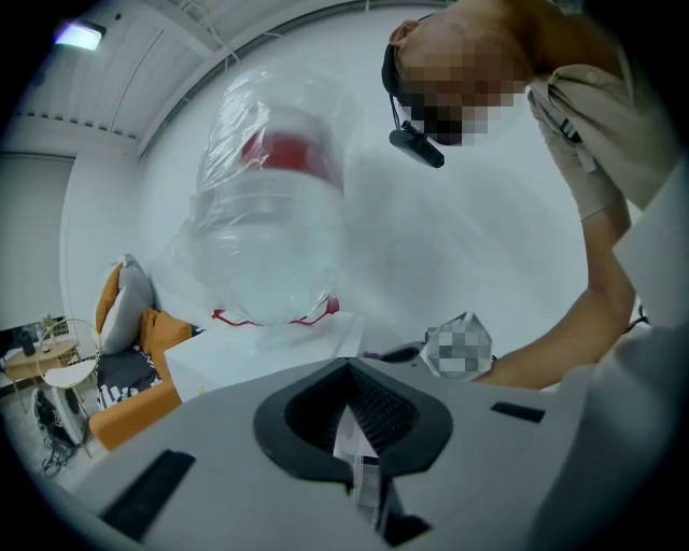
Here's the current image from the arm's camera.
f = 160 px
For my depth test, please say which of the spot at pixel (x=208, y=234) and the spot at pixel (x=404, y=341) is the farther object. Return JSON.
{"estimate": "spot at pixel (x=404, y=341)"}
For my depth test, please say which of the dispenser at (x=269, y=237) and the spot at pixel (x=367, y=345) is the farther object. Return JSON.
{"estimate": "spot at pixel (x=367, y=345)"}
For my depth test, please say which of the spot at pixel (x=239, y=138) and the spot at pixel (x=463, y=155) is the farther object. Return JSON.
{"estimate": "spot at pixel (x=463, y=155)"}
